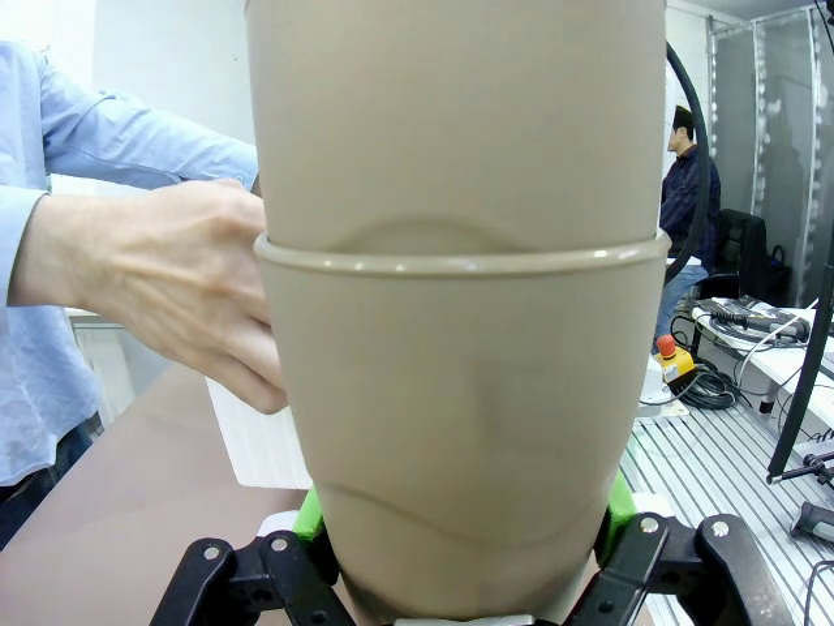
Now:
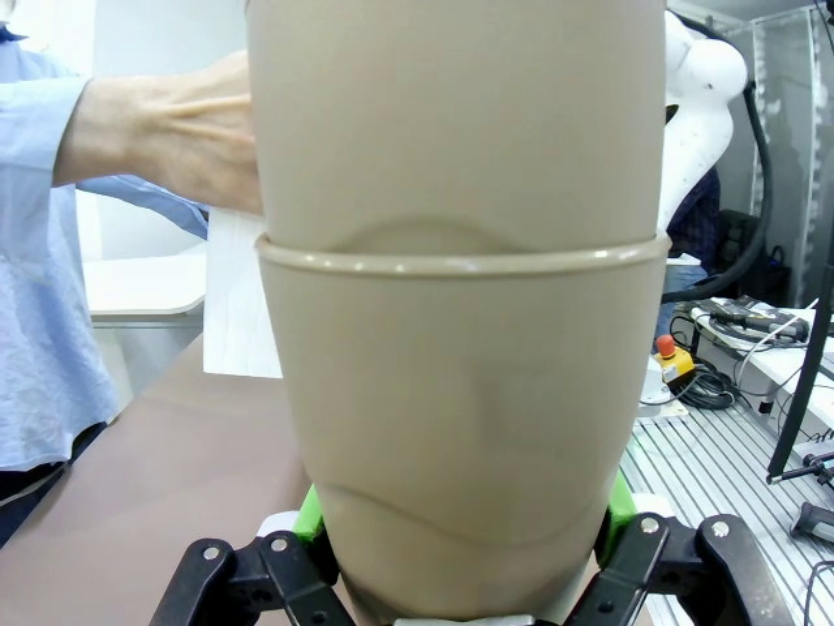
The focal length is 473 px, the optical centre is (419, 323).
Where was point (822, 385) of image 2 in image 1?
[823, 385]
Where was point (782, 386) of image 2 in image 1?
[782, 386]
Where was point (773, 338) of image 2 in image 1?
[774, 338]
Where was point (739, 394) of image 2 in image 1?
[740, 394]
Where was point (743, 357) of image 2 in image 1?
[744, 357]
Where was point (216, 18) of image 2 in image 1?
[217, 19]
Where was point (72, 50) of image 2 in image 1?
[72, 50]
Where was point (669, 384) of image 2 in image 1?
[669, 384]
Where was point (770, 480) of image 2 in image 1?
[771, 480]
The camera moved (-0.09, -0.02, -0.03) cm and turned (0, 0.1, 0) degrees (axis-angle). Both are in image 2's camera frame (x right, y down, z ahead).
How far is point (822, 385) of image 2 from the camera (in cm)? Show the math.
Same point in image 1: (823, 385)
Lens distortion: too large to triangulate
Estimated depth ≈ 65.9 cm
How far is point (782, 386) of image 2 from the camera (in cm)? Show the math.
Same point in image 1: (782, 386)
Lens distortion: too large to triangulate
Estimated depth ≈ 70.6 cm
